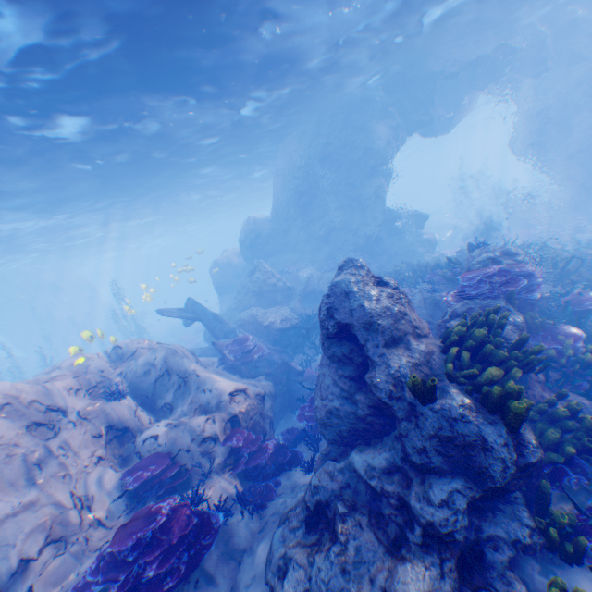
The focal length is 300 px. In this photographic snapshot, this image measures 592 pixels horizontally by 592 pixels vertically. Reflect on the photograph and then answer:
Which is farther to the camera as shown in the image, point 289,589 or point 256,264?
point 256,264

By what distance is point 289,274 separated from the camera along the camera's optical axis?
71.6 feet

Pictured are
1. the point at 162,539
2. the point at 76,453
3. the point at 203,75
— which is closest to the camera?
the point at 162,539

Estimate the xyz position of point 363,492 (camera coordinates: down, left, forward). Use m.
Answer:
(3.12, -1.08, 4.70)

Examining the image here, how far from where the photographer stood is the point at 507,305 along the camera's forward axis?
22.1ft

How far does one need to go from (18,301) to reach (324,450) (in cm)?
4334

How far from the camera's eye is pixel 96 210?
23.4 m

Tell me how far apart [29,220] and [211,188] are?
46.4ft

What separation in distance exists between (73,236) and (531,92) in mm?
39270

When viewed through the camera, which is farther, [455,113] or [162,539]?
[455,113]

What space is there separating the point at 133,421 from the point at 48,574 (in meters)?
3.30

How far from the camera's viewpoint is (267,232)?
2359 centimetres

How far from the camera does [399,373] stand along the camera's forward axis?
16.9 feet

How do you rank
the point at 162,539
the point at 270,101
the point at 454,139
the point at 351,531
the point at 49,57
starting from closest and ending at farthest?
the point at 351,531
the point at 162,539
the point at 49,57
the point at 270,101
the point at 454,139

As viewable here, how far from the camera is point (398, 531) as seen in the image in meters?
4.04

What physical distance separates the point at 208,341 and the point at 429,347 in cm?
1691

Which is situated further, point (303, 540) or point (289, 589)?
point (303, 540)

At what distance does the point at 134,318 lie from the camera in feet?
97.7

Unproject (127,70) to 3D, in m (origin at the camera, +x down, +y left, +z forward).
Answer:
(-7.59, 5.69, 9.97)

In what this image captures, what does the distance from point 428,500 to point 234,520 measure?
379 centimetres

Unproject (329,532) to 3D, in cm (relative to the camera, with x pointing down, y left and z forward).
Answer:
(344, -49, 430)

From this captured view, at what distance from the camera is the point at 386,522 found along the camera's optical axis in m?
4.21

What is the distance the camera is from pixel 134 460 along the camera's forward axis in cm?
687
